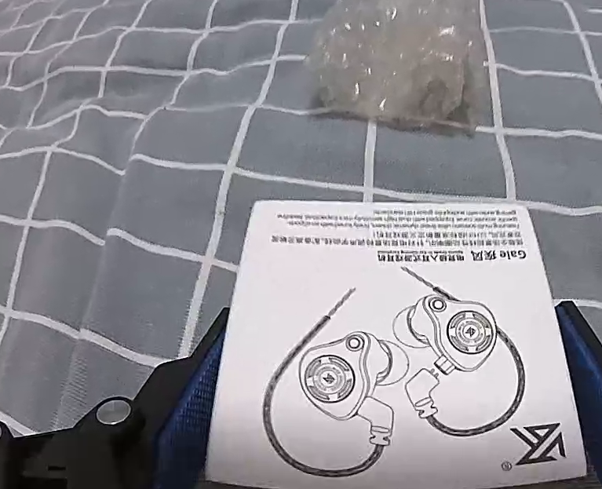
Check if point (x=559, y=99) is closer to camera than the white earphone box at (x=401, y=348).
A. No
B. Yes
A. No
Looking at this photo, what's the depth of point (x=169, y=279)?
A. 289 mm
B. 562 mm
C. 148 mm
C. 148 mm
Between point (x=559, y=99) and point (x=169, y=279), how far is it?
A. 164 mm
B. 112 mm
A. 164 mm
